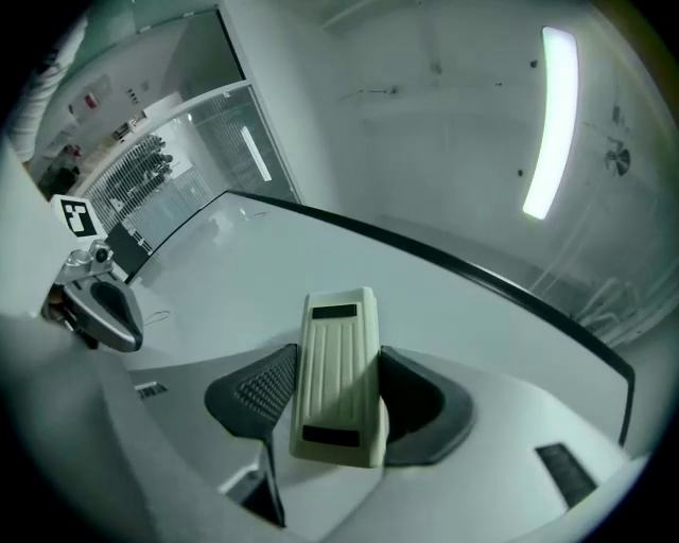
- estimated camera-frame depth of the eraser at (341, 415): 7 cm
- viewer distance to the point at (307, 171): 151 cm
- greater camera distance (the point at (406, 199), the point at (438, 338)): the point at (406, 199)
